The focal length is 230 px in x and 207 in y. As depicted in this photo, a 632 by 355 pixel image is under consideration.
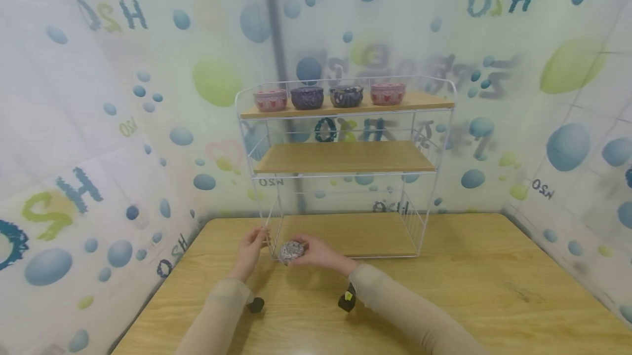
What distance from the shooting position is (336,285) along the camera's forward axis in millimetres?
573

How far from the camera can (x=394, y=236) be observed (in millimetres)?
661

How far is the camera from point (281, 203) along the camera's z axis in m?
0.770

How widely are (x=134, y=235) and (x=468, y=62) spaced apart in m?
0.903

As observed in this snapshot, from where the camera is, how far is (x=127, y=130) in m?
0.513

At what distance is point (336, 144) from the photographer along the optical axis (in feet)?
2.185

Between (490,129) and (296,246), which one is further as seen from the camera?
(490,129)

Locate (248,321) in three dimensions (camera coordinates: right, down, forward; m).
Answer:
(-0.151, 0.336, 0.490)

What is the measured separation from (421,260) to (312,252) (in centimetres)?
30.7

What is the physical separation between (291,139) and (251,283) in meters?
0.432

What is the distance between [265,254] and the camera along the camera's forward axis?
64.2 cm

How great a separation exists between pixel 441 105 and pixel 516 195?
0.511 m

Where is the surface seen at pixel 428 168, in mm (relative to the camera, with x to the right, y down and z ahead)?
(220, -20, 480)

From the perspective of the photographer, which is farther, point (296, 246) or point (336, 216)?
point (336, 216)

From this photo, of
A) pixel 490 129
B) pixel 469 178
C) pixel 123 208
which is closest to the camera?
pixel 123 208

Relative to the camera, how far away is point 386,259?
0.613m

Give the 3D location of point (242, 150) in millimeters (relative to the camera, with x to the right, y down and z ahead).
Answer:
(-241, -89, 720)

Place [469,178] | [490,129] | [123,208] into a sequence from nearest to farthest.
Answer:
1. [123,208]
2. [490,129]
3. [469,178]

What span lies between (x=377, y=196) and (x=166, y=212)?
61.6cm

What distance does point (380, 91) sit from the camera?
40.9 centimetres

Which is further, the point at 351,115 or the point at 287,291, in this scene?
the point at 351,115

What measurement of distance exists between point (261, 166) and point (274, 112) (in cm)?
14.5

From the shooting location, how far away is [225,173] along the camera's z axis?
75.0cm
